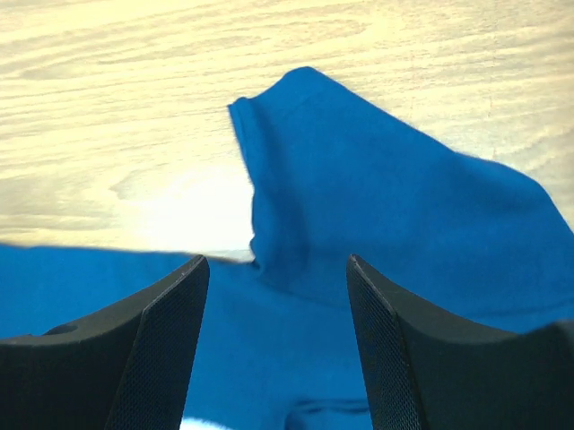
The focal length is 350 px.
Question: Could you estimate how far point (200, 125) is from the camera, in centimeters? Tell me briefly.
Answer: Point (200, 125) sits 24.7 cm from the camera.

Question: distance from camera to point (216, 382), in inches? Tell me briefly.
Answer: Point (216, 382) lies at roughly 9.5 in from the camera.

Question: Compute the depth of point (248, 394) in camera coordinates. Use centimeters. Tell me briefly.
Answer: Looking through the camera, point (248, 394) is about 23.7 cm away.

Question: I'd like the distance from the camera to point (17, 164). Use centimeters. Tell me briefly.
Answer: In this image, the depth of point (17, 164) is roughly 28.1 cm.

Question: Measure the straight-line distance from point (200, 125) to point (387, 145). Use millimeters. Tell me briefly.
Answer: As the crow flies, point (200, 125) to point (387, 145) is 128 mm.

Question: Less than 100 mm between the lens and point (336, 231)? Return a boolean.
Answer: false

